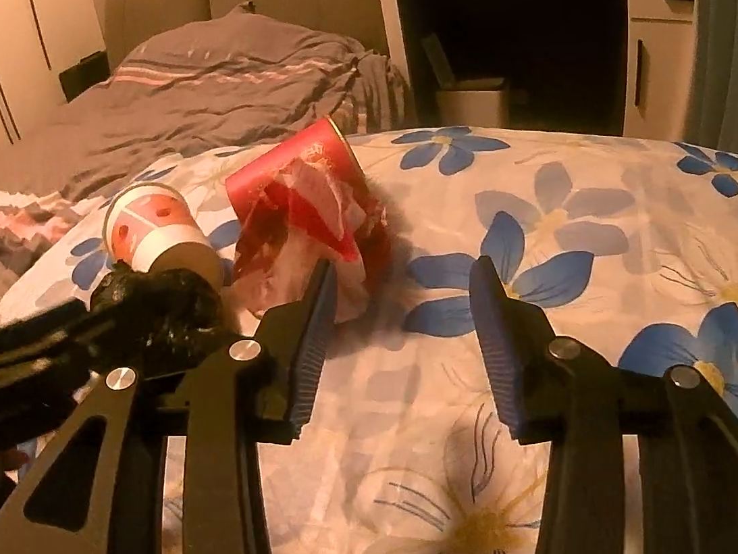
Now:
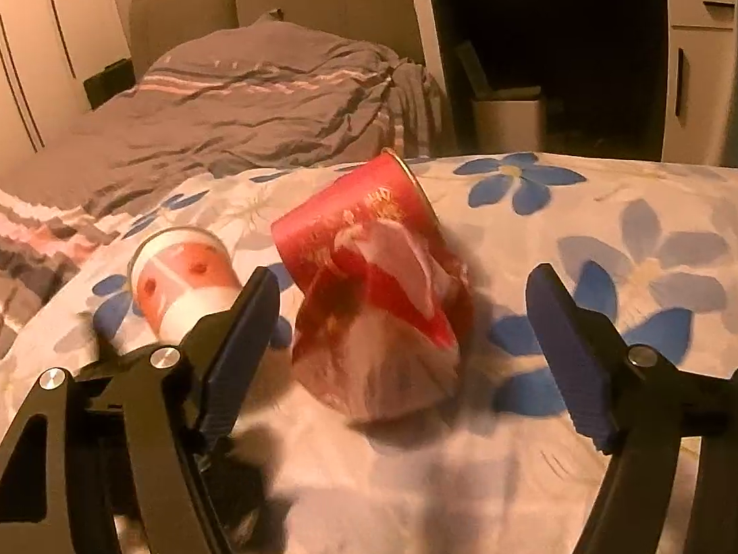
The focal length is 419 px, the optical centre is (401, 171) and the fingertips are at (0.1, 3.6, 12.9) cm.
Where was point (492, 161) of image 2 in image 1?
[428, 132]
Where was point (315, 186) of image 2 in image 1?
[266, 150]
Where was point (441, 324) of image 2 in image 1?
[349, 243]
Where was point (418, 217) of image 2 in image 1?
[346, 169]
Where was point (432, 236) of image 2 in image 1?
[358, 186]
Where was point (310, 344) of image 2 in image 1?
[247, 265]
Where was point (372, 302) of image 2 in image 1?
[294, 225]
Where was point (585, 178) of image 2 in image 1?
[509, 145]
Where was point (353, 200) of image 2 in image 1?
[292, 154]
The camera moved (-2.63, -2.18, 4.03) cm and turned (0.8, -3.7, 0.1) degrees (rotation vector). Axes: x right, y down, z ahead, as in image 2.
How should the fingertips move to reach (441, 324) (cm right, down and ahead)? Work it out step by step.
In image 1: (349, 243)
Lens distortion: too large to triangulate
Depth: about 14.7 cm
Right of the camera: about 1.5 cm
Down from the camera: about 5.7 cm
Offset = (right, down, depth) - fingertips = (1.5, 5.7, 14.7) - (0.1, 3.6, 12.9) = (1.4, 2.1, 1.8) cm
Between the fingers? no
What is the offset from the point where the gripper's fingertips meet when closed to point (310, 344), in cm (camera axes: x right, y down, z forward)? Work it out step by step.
In image 1: (247, 265)
Lens distortion: too large to triangulate
Depth: about 15.0 cm
Right of the camera: about -3.6 cm
Down from the camera: about 6.8 cm
Offset = (right, down, depth) - fingertips = (-3.6, 6.8, 15.0) - (0.1, 3.6, 12.9) = (-3.7, 3.2, 2.1) cm
Between the fingers? no
